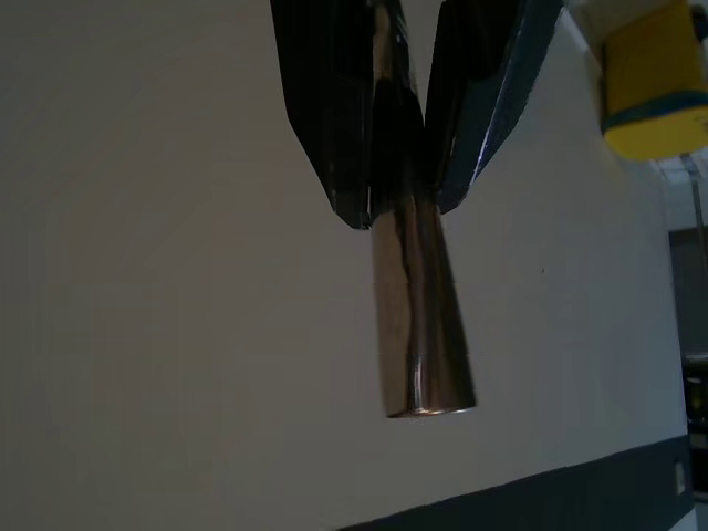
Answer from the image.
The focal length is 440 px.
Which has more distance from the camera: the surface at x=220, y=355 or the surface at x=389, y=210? the surface at x=220, y=355
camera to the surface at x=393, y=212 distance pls 0.079 m
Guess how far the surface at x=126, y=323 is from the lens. 0.229 m
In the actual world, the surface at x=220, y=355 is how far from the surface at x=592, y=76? 0.997 m
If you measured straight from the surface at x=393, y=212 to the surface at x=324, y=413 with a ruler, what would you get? 0.258 m
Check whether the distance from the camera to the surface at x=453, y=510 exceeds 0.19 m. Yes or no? yes
